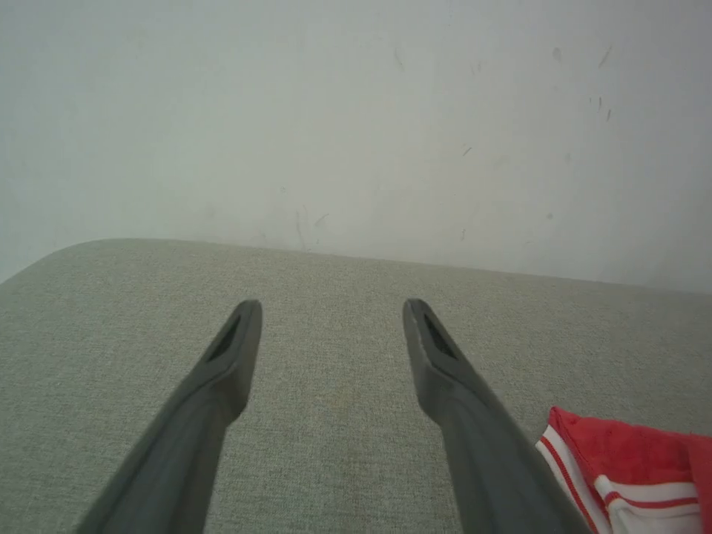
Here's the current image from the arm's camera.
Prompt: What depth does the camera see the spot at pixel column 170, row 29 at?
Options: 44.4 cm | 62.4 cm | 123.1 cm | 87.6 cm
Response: 44.4 cm

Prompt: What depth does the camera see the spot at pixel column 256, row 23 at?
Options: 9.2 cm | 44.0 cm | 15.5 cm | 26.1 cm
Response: 44.0 cm

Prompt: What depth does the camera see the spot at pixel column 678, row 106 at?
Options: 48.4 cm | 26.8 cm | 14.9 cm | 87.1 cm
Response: 48.4 cm

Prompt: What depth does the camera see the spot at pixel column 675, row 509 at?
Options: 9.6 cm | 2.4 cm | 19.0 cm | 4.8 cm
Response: 19.0 cm

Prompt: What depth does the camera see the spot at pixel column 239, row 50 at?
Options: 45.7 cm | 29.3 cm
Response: 45.7 cm

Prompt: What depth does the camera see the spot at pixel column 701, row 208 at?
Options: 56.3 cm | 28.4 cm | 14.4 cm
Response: 56.3 cm

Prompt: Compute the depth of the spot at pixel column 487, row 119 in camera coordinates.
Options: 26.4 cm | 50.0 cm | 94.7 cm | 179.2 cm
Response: 50.0 cm

